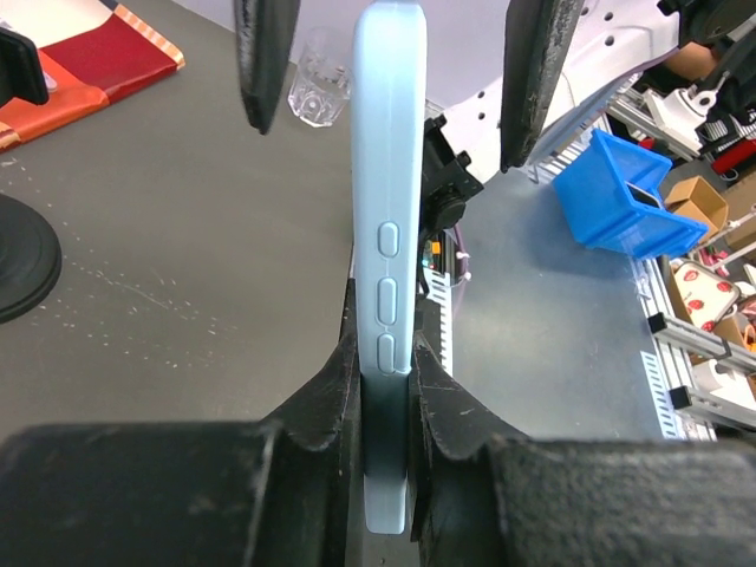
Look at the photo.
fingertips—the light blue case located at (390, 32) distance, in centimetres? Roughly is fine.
About 10 cm.

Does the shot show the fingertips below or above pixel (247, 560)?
Above.

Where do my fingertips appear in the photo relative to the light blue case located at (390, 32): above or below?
Below.

